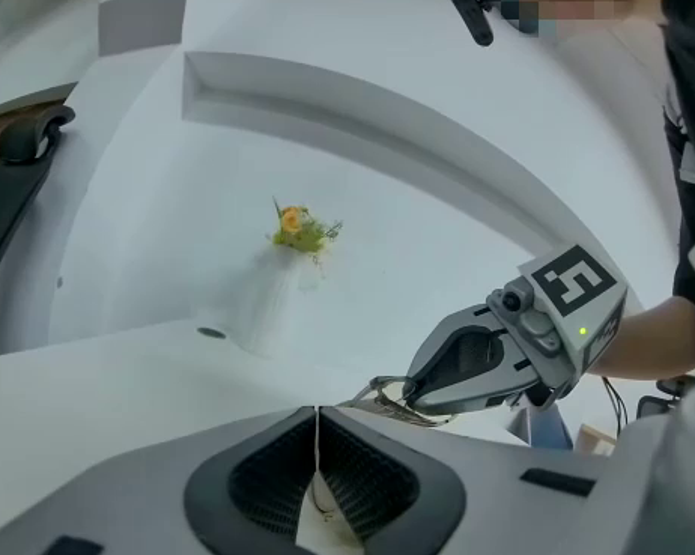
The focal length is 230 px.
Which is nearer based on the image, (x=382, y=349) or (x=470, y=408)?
(x=470, y=408)

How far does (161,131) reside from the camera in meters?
0.49

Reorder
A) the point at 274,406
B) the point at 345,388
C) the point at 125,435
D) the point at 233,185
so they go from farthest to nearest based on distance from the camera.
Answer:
the point at 233,185
the point at 345,388
the point at 274,406
the point at 125,435

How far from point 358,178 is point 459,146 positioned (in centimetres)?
34.2

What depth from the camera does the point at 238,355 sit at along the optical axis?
0.40 meters

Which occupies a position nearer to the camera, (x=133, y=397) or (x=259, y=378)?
(x=133, y=397)

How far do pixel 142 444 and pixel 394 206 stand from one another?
726 millimetres

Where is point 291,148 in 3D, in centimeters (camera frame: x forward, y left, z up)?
(62.0, 15.9, 39.1)

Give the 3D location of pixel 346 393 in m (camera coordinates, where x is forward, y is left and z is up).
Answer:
(0.414, -0.003, -0.227)

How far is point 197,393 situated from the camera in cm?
21.8

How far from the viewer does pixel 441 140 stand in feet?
2.13

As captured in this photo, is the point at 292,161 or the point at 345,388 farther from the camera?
the point at 292,161

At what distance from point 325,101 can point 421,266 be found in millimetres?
588

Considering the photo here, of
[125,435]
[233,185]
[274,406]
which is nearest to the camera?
[125,435]

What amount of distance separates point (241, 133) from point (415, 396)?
78.5cm

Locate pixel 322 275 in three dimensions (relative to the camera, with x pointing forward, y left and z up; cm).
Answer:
(60.8, 6.6, 0.4)

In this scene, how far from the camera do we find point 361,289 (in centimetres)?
63.0

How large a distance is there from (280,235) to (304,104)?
0.50 metres

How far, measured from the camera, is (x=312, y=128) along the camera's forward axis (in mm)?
639

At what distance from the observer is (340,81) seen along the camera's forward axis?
52.7 centimetres

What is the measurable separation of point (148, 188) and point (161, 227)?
0.486 ft

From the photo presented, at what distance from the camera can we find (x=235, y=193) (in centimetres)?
57.5

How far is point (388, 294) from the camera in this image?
2.119 ft
